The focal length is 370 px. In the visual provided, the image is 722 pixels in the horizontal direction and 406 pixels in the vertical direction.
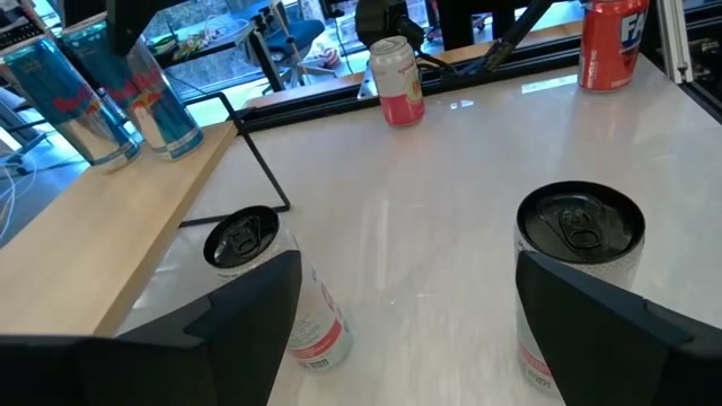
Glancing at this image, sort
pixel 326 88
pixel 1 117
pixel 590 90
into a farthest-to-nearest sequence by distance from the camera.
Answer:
pixel 1 117
pixel 326 88
pixel 590 90

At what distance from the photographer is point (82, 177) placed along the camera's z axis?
1.357 ft

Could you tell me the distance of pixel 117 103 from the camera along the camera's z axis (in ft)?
1.107

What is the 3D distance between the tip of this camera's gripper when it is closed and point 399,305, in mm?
257

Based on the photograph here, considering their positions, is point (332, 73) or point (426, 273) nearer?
point (426, 273)

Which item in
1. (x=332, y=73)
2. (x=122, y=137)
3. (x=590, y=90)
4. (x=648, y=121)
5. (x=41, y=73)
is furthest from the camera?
(x=332, y=73)

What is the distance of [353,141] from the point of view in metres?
0.594

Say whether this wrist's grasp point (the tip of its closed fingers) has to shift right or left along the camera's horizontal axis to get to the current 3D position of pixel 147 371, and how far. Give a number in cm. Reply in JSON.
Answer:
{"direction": "left", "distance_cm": 3.7}

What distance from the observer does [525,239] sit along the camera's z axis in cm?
17.8

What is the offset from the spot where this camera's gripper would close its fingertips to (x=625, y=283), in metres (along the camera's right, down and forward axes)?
(0.113, 0.017, 0.061)

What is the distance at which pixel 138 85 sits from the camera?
0.329 meters

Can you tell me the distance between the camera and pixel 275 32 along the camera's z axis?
2.331 metres

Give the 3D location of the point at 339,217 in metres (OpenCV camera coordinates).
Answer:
(-0.032, 0.014, 0.470)

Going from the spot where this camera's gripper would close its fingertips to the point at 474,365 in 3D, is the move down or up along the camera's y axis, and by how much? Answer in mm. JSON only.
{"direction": "down", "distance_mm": 110}

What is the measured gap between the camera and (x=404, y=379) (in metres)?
0.303

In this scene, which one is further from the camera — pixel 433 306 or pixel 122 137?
pixel 122 137

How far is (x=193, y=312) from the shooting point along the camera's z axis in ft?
0.219

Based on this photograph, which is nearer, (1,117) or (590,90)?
(590,90)

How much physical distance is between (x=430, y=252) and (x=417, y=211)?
0.214 ft

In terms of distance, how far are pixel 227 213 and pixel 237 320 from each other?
51.3 cm

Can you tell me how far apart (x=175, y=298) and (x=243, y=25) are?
193.6 cm

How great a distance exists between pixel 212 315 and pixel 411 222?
371mm

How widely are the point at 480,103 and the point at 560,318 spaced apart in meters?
0.541

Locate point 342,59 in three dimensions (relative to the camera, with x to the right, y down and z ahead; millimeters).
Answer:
(-199, -1338, 3308)

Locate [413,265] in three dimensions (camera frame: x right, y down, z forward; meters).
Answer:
(0.052, 0.062, 0.384)

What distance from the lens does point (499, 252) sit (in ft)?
1.198

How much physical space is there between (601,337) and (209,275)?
466 mm
